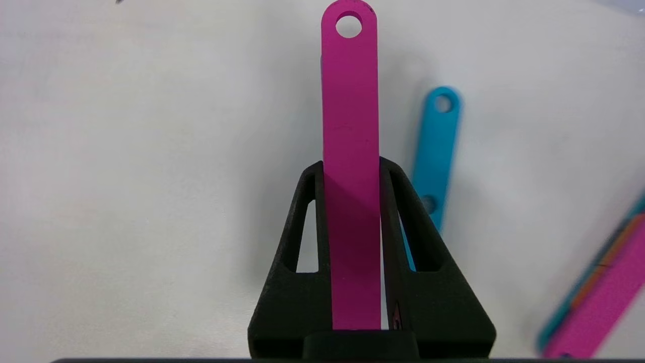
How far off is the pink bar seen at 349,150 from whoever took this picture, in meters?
About 0.122 m.
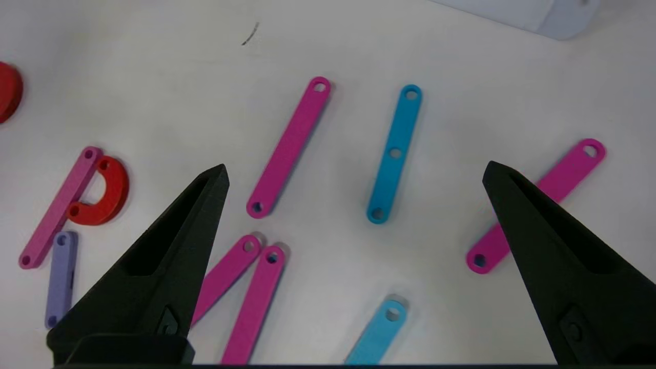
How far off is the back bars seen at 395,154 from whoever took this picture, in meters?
About 0.272 m.
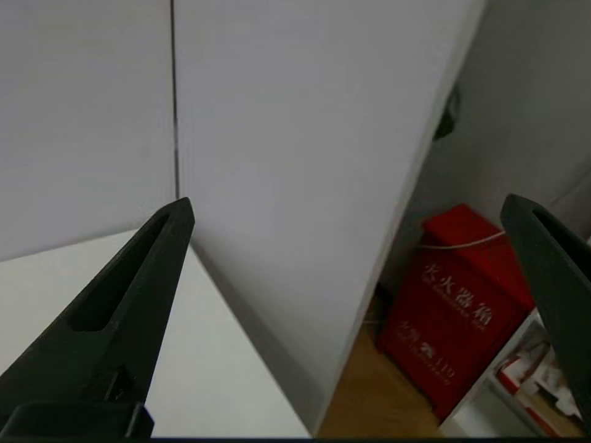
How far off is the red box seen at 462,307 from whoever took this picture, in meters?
About 1.027 m.
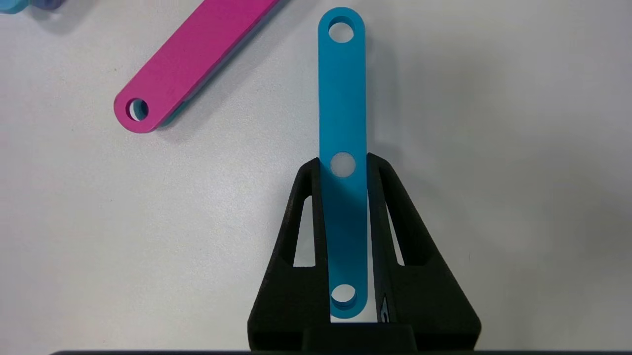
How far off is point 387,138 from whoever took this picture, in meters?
About 0.145 m.
